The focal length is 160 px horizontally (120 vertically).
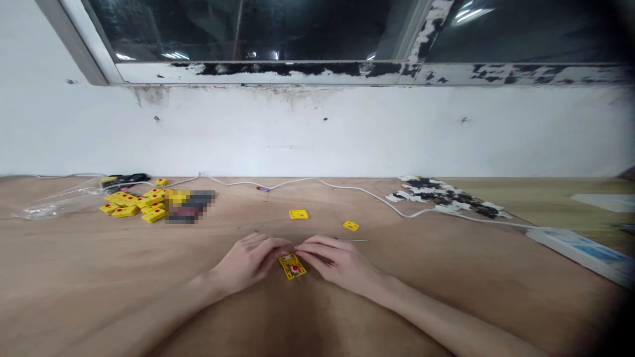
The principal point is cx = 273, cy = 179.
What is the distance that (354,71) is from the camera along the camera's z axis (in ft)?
1.55

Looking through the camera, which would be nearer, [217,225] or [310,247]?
[310,247]

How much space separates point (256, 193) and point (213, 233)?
21.2 cm

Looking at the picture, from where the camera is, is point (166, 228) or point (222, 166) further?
point (222, 166)

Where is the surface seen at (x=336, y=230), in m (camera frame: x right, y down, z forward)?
(0.158, 0.171, 0.397)

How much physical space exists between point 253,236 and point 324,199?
30.5 cm

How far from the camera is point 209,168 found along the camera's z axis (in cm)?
65.2

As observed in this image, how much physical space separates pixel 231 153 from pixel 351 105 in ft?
1.52

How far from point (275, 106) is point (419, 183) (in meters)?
0.68

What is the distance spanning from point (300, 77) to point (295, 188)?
0.47 metres

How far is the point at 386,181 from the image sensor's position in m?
0.66

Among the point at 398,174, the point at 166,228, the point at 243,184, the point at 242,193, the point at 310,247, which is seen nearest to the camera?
the point at 310,247

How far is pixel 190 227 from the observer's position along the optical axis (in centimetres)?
42.4

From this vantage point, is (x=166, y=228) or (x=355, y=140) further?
(x=355, y=140)

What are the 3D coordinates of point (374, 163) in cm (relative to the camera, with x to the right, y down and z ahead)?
(41.7, -8.4, 65.2)

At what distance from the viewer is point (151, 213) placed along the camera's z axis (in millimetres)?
446

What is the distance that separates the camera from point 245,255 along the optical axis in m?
0.25

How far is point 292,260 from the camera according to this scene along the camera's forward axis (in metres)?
0.32

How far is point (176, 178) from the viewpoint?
0.67 m

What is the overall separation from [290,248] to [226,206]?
0.909ft

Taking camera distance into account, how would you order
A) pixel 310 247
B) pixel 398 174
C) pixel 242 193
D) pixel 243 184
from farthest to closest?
pixel 398 174 > pixel 243 184 > pixel 242 193 > pixel 310 247

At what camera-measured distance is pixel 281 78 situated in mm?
486

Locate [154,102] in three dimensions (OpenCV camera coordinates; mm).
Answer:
(-377, -322, 497)
